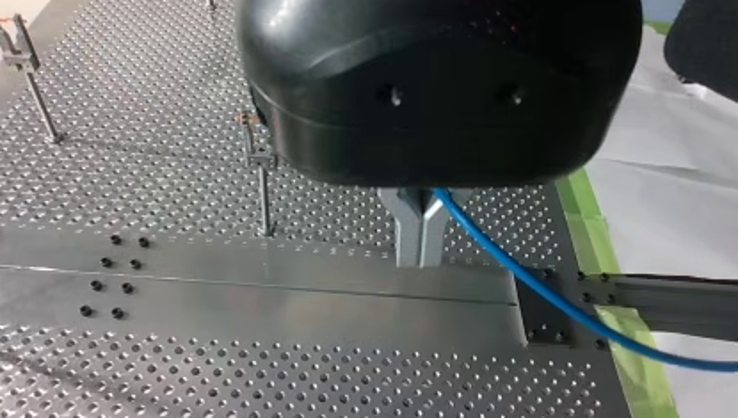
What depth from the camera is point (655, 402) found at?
53.7cm

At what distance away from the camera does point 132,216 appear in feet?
2.048

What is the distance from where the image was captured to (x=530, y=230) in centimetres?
67.7

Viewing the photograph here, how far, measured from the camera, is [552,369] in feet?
1.806

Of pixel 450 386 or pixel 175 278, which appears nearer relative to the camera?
pixel 450 386

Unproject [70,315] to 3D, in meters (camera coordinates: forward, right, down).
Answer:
(0.534, -0.292, 0.105)

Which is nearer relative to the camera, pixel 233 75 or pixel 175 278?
pixel 175 278

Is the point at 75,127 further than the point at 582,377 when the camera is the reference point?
Yes

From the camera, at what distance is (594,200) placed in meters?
0.725

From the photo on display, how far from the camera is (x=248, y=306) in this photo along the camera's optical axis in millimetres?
562

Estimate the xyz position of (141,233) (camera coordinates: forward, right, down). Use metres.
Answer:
(0.609, -0.254, 0.028)

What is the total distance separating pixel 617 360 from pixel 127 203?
57.2 cm

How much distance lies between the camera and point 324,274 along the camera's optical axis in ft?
1.963

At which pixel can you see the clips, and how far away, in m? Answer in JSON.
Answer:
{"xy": [260, 159], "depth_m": 0.549}

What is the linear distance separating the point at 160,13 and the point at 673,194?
0.842 metres

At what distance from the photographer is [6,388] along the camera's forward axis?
0.480 m

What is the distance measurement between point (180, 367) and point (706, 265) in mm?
624

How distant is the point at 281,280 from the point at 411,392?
18.2 centimetres
